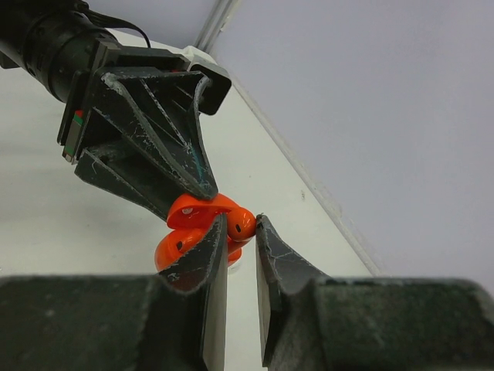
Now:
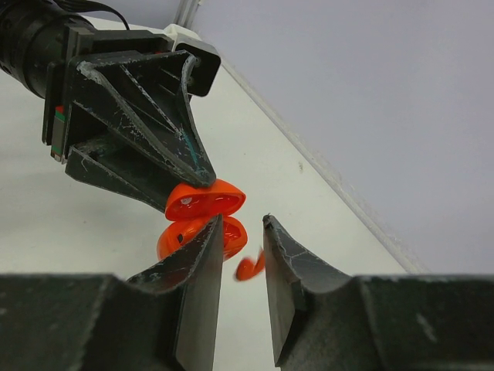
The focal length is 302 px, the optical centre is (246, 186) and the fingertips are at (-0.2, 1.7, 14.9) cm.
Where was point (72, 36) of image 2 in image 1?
[100, 49]
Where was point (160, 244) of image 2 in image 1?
[159, 251]
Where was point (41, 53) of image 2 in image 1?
[67, 61]
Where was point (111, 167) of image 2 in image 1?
[119, 172]
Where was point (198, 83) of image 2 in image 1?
[208, 102]
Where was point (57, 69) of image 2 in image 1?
[82, 77]
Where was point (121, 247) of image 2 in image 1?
[118, 252]
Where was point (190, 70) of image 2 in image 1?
[202, 90]
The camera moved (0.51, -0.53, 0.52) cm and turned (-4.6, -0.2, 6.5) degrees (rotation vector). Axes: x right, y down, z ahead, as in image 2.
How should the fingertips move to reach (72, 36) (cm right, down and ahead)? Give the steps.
In image 1: (100, 49)
Lens distortion: small
With the camera's turn undone = (100, 49) rotated by (4.6, 0.2, -6.5) degrees = (79, 37)
Disparity in x = 79 - 72 = 7 px, too small to triangulate
Depth by eye ≈ 14.4 cm
Right of the camera = (x - centre x) × depth / focal length = (72 - 246) × 14.4 / 302 = -8.3 cm
Down from the camera = (y - centre y) × depth / focal length = (36 - 186) × 14.4 / 302 = -7.2 cm
Offset = (right, down, depth) - fingertips = (-8.3, -7.2, 14.4) - (-0.2, 1.7, 14.9) = (-8.1, -8.9, -0.5) cm
Between the fingers? no
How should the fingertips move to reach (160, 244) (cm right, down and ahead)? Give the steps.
In image 1: (159, 251)
Lens distortion: small
With the camera's turn undone = (159, 251) rotated by (4.6, 0.2, -6.5) degrees = (168, 235)
Disparity in y = 235 - 244 = -9 px, too small to triangulate
Depth by eye ≈ 14.7 cm
Right of the camera = (x - centre x) × depth / focal length = (160 - 246) × 14.7 / 302 = -4.2 cm
Down from the camera = (y - centre y) × depth / focal length = (244 - 186) × 14.7 / 302 = 2.8 cm
Offset = (right, down, depth) - fingertips = (-4.2, 2.8, 14.7) - (-0.2, 1.7, 14.9) = (-4.0, 1.1, -0.2) cm
Between the fingers? maybe
